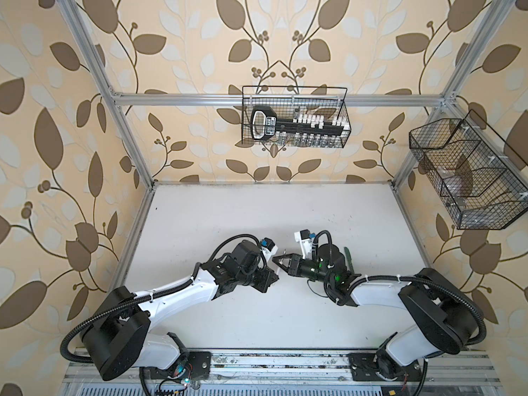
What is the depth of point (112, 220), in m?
0.97
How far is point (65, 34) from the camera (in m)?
0.76
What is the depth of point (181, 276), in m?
0.56
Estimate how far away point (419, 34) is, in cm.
78.7
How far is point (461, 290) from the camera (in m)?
0.88
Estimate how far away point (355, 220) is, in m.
1.09
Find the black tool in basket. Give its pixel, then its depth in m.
(265, 125), 0.854 m
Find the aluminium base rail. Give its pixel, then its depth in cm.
(237, 376), 73.8 cm
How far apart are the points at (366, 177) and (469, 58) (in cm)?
55.1
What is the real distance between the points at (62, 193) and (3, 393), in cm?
47.4
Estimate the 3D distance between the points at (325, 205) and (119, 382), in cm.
99.0
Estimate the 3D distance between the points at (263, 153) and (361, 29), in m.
0.54
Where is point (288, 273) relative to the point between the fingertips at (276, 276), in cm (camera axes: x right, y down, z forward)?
2.9, -2.4, -6.0
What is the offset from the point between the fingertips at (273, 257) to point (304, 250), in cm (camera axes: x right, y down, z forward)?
9.0, -3.4, -5.6
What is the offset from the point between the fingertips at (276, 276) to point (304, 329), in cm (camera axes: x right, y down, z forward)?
8.7, 16.5, -0.5
